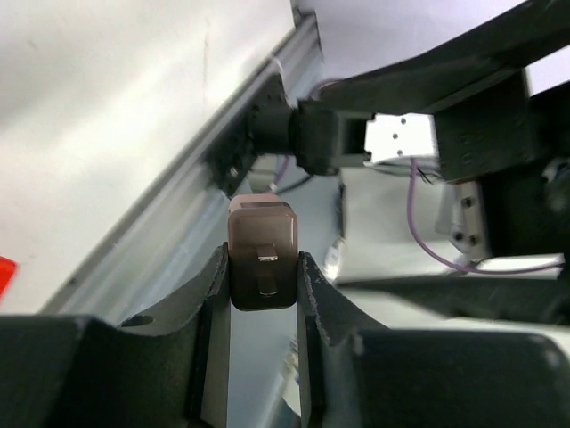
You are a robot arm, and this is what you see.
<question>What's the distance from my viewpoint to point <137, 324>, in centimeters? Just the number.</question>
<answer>7.1</answer>
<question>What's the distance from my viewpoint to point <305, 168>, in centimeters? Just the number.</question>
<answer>41.0</answer>
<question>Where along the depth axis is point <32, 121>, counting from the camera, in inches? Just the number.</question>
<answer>8.8</answer>
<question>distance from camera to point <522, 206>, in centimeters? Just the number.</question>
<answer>16.6</answer>
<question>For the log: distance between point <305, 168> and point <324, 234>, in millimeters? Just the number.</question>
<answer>451</answer>
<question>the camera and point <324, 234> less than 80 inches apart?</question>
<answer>Yes.</answer>
